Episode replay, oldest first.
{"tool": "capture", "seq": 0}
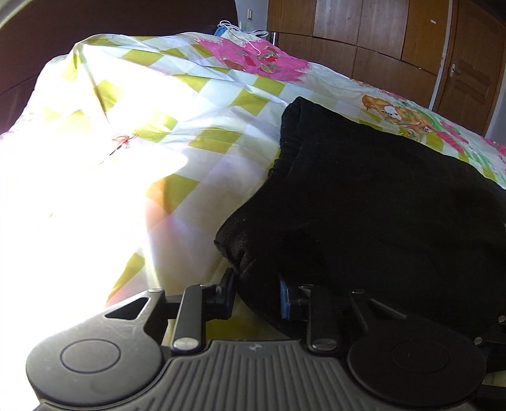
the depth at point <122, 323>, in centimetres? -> 6.4
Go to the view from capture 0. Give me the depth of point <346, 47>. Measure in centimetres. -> 161.1
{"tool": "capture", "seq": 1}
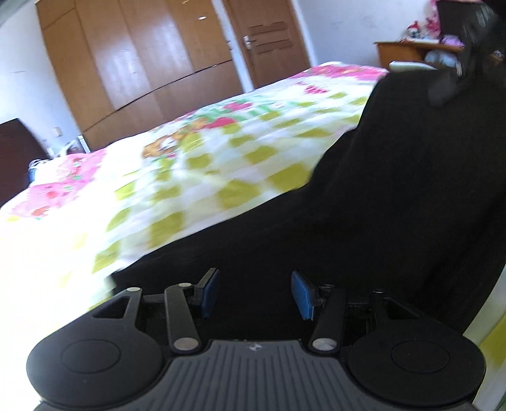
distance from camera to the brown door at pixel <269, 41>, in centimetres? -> 233.3
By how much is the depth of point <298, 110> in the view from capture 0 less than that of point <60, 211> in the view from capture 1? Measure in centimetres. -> 6.4
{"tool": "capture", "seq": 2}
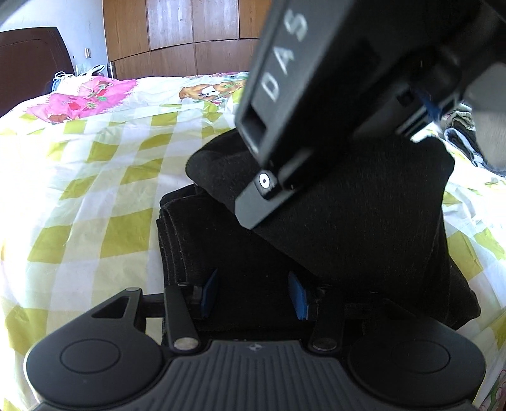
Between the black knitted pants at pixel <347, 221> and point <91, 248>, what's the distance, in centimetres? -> 23.0
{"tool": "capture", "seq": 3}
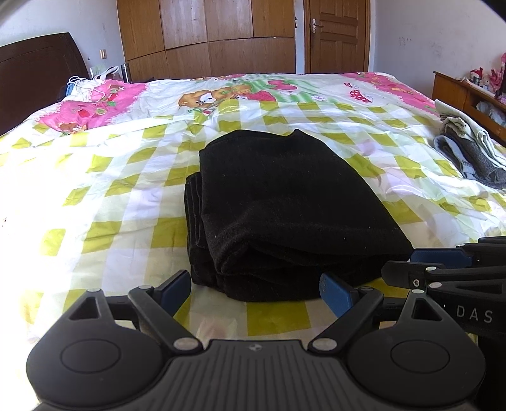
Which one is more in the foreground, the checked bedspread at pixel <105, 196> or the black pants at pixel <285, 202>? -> black pants
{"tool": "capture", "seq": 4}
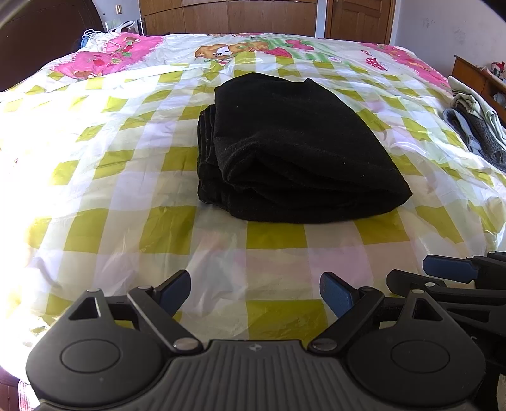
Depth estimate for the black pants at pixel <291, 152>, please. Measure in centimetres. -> 18.7
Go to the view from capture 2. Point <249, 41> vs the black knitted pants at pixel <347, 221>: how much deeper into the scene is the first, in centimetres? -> 168.0
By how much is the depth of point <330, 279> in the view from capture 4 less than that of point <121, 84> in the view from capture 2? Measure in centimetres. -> 73.9
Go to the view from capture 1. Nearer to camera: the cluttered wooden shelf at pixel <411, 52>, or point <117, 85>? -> cluttered wooden shelf at pixel <411, 52>
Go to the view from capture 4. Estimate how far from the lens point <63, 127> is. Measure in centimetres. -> 35.9
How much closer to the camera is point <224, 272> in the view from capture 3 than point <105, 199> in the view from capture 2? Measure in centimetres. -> 7.5
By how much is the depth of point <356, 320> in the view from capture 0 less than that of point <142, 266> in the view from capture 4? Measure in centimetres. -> 12.9
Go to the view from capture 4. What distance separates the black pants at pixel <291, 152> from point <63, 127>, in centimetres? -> 50.0
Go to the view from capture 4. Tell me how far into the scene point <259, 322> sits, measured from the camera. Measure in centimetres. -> 17.2
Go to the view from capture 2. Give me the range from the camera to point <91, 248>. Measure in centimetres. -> 19.7
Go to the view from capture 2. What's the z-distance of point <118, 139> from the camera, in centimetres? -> 38.7
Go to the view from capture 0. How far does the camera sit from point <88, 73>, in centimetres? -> 26.5
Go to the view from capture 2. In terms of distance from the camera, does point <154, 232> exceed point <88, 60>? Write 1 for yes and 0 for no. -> 0
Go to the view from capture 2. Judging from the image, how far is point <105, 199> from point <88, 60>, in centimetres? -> 192.3
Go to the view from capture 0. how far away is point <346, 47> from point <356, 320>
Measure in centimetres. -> 236.0
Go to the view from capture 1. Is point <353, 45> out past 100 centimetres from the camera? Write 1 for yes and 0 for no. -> 1
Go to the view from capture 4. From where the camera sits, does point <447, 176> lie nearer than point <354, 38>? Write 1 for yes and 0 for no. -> 1
